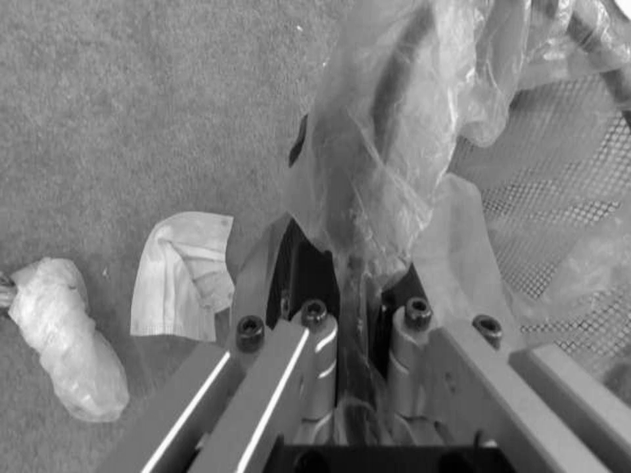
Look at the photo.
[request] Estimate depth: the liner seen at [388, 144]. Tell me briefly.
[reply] 4.1 inches.
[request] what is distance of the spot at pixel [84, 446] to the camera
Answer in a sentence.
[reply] The camera is 13.0 inches from the spot at pixel [84, 446].
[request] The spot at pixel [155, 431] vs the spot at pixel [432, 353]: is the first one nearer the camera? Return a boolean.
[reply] true
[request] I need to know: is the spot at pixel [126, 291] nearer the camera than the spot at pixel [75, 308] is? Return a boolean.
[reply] false
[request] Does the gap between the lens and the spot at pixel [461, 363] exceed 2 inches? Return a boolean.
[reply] true
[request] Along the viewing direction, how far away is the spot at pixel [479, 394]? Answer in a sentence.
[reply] It's 2.7 inches away.
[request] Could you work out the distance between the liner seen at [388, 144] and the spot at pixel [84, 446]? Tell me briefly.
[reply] About 15.5 inches apart.
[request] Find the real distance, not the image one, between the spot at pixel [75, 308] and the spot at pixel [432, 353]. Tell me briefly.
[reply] Estimated: 13.5 inches.
